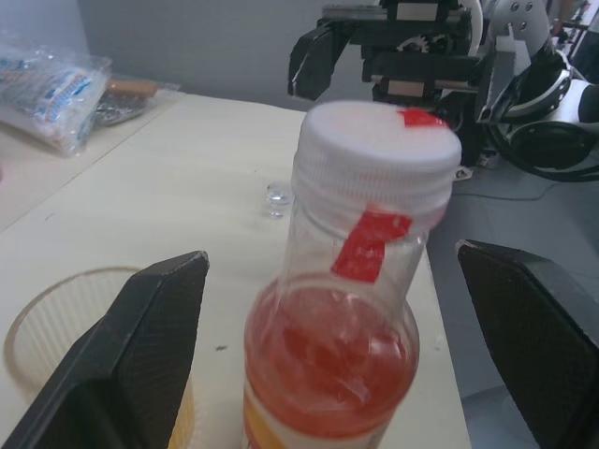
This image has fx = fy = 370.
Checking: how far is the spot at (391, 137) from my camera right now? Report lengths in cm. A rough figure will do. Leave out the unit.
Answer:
8
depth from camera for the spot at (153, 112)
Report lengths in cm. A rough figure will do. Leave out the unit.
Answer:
58
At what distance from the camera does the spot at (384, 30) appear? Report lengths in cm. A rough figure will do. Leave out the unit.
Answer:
19
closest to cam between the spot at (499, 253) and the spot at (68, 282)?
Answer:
spot at (499, 253)
